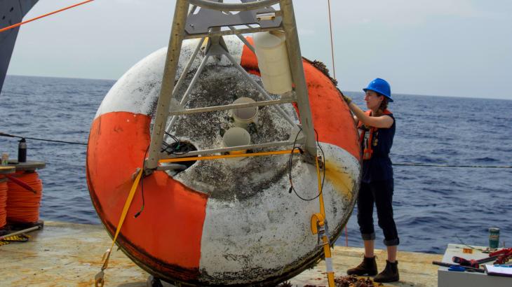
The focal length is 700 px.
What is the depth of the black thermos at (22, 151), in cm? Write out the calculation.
Edges: (22, 137), (21, 162)
Physical size across the view ~ 23.5 cm
Size in the image = sqrt((22 - 21)**2 + (162 - 137)**2) = 25 px
Distance = focal length * physical size / size in the image = 700 * 23.5 / 25 = 658.0 cm
